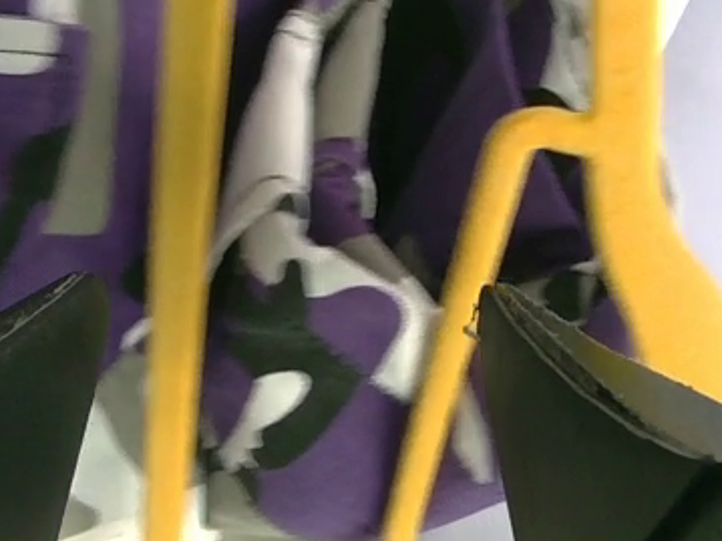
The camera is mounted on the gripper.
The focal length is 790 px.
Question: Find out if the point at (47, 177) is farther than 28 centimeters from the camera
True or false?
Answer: False

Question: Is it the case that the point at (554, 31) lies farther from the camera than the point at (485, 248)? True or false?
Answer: True

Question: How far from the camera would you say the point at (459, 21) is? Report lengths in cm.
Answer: Approx. 26.4 centimeters

